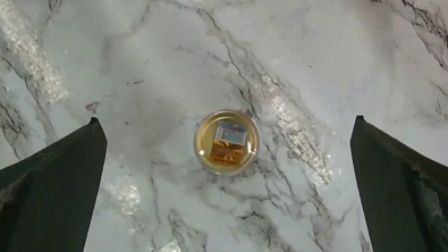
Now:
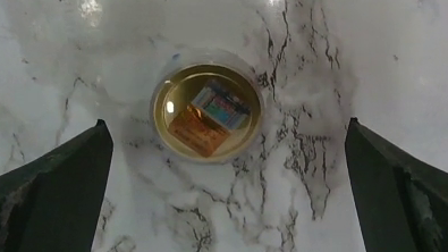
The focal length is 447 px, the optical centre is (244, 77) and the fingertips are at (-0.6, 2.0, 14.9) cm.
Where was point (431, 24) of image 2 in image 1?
[316, 40]
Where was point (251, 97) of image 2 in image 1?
[244, 122]
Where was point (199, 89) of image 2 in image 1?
[215, 130]
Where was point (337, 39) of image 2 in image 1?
[273, 72]
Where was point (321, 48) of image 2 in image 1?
[268, 81]
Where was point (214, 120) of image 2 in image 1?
[232, 143]
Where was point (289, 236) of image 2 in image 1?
[319, 203]
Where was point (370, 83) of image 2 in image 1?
[305, 86]
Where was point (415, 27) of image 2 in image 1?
[310, 46]
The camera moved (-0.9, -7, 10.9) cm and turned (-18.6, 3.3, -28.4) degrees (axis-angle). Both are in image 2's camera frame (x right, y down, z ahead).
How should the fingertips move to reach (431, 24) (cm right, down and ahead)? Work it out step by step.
Same point in image 1: (316, 40)
Lens distortion: small
With the camera's turn undone = (316, 40) rotated by (18.6, -3.3, 28.4) degrees = (341, -72)
Shift in y = -72 − 24 = -96 px
Pixels from centre = -72 − 77 = -149 px
Depth = (focal length × move down − pixels from centre × move ahead) / shift = (447 × (-7) − (-149) × 10.9) / (-96) = (-3129 − (-1624.1)) / (-96) = -1504.9 / (-96) = 15.7 cm
Right of the camera = (x − centre x) × depth / focal length = (431 − 244) × 15.7 / 447 = 6.6 cm
Down from the camera = (y − centre y) × depth / focal length = (24 − 77) × 15.7 / 447 = -1.9 cm
Offset = (right, down, depth) − fingertips = (6.6, -1.9, 15.7) − (-0.6, 2.0, 14.9) = (7.2, -3.9, 0.8) cm
Is that point where the fingertips would close? no
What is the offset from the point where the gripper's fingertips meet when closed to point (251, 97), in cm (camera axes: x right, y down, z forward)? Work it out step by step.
Same point in image 1: (244, 122)
Lens distortion: small
With the camera's turn undone = (244, 122) rotated by (18.6, -3.3, 28.4) degrees = (233, -31)
Shift in y = -31 − 97 = -128 px
Pixels from centre = -31 − 77 = -108 px
Depth = (focal length × move down − pixels from centre × move ahead) / shift = (447 × (-7) − (-108) × 10.9) / (-128) = (-3129 − (-1177.2)) / (-128) = -1951.8 / (-128) = 15.2 cm
Right of the camera = (x − centre x) × depth / focal length = (251 − 244) × 15.2 / 447 = 0.2 cm
Down from the camera = (y − centre y) × depth / focal length = (97 − 77) × 15.2 / 447 = 0.7 cm
Offset = (right, down, depth) − fingertips = (0.2, 0.7, 15.2) − (-0.6, 2.0, 14.9) = (0.8, -1.3, 0.3) cm
Is that point where the fingertips would close? maybe
